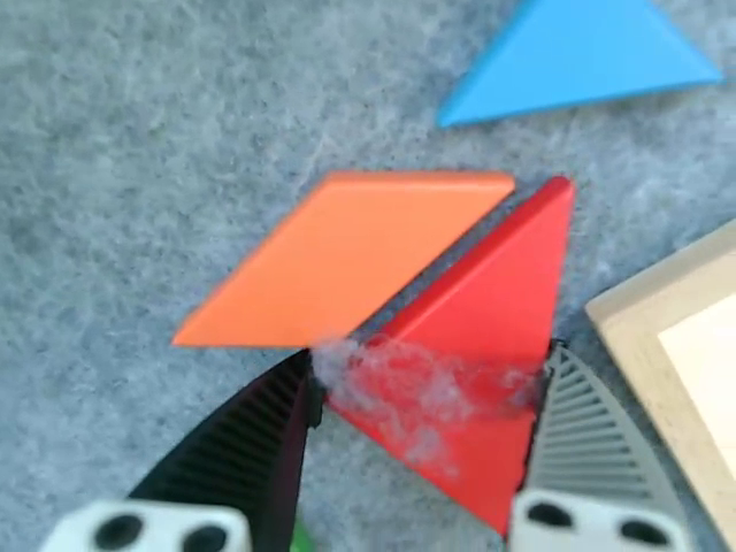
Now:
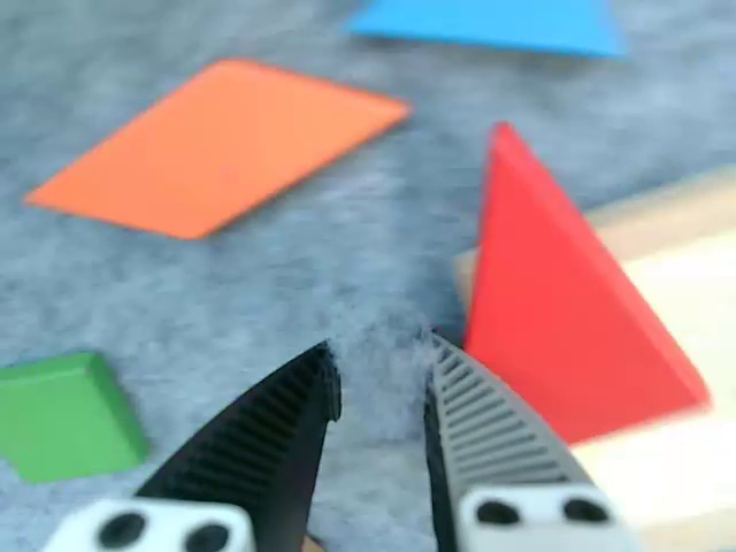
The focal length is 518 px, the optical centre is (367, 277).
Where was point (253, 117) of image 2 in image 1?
[366, 225]
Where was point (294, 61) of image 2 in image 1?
[390, 161]
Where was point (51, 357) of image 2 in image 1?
hidden
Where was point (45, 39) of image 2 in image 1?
[160, 194]
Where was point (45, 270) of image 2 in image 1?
[186, 396]
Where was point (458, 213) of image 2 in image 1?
[571, 262]
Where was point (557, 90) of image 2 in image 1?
[653, 126]
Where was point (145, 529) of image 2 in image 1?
on the gripper
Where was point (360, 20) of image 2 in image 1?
[455, 115]
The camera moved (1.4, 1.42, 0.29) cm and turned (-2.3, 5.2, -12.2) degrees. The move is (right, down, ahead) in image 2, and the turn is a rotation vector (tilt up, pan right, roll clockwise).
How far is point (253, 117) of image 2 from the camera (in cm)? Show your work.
Match in image 1: (366, 225)
Lens distortion: small
Corrected for the turn = (366, 225) rotated by (2.3, -5.2, 12.2) degrees = (332, 200)
Shift in y = 200 - 117 = 83 px
Pixels from centre = 200 - 277 = -77 px
Depth = (focal length * move down - pixels from centre * move ahead) / shift = (518 * 1.42 - (-77) * 0.29) / 83 = (735.56 - (-22.33)) / 83 = 757.89 / 83 = 9.1 cm
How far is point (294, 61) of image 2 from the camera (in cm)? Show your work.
Match in image 1: (390, 161)
Lens distortion: small
Corrected for the turn = (390, 161) rotated by (2.3, -5.2, 12.2) degrees = (370, 142)
Shift in y = 142 - 61 = 81 px
Pixels from centre = 142 - 277 = -135 px
Depth = (focal length * move down - pixels from centre * move ahead) / shift = (518 * 1.42 - (-135) * 0.29) / 81 = (735.56 - (-39.15)) / 81 = 774.71 / 81 = 9.6 cm
